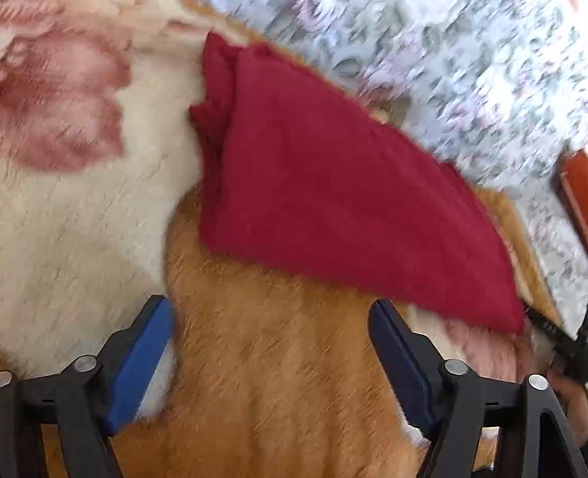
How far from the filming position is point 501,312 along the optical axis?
0.25m

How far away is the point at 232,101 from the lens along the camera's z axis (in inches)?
7.50

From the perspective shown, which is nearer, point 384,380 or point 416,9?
point 384,380

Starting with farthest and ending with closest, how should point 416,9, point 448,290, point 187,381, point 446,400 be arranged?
point 416,9, point 448,290, point 187,381, point 446,400

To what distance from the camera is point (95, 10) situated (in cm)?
18.2

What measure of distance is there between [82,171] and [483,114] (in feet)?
2.02

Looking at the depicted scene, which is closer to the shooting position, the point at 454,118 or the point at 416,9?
the point at 416,9

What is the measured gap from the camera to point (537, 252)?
46.9cm

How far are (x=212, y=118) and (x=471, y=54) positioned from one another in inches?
20.13

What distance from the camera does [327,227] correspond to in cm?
17.6

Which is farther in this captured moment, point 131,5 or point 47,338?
point 131,5

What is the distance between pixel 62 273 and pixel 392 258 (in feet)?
0.59

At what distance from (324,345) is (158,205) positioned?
0.10 meters

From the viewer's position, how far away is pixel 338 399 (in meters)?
0.14

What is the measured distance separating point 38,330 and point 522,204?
0.75 metres

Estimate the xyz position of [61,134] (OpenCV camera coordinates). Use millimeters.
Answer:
(-104, -47, 107)

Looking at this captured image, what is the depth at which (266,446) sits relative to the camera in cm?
10.8

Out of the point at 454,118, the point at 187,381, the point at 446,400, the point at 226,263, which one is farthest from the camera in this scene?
the point at 454,118

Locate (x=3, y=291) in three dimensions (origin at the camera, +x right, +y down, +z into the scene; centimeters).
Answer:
(-9.7, 1.9, 7.1)

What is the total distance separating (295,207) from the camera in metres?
0.17

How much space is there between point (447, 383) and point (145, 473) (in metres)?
0.10

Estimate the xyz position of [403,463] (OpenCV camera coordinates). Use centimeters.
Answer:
(6.4, 12.7, 13.8)

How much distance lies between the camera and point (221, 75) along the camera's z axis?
0.20 metres
